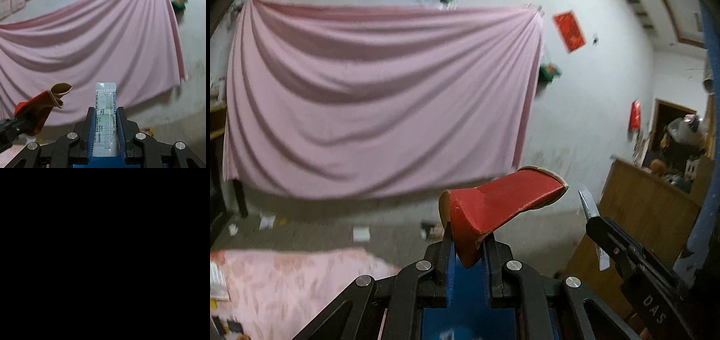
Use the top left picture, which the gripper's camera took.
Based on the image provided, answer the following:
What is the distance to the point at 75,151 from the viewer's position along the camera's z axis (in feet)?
0.239

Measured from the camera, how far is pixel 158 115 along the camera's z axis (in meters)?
1.101

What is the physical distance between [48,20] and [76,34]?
28.4 cm

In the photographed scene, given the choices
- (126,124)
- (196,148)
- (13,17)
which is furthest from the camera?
(13,17)

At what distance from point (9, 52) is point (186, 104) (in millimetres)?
1746

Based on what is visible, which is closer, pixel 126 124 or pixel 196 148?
pixel 126 124

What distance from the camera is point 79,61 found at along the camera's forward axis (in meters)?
0.999

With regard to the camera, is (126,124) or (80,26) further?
(80,26)

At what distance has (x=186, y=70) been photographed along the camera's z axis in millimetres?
1009

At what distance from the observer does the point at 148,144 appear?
7.1 cm

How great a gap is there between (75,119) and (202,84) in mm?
1235

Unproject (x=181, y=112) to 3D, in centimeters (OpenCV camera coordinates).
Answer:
(76.3, 28.4, 108.7)

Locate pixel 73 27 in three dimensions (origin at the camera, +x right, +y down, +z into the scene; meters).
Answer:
(-0.232, -0.434, 0.938)

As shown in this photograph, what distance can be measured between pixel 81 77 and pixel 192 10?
1.217m

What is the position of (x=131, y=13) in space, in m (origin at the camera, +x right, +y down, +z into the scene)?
(0.228, -0.555, 0.909)

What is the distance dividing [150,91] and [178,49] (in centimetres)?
40.7

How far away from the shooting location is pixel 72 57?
982mm

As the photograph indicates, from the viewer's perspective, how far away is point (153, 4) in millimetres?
864

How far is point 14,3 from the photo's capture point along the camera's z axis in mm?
941

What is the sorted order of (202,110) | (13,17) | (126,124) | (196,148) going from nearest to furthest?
(126,124) < (196,148) < (13,17) < (202,110)

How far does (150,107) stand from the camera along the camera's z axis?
1.089 metres

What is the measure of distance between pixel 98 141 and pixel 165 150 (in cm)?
6.0

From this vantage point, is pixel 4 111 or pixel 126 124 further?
pixel 4 111
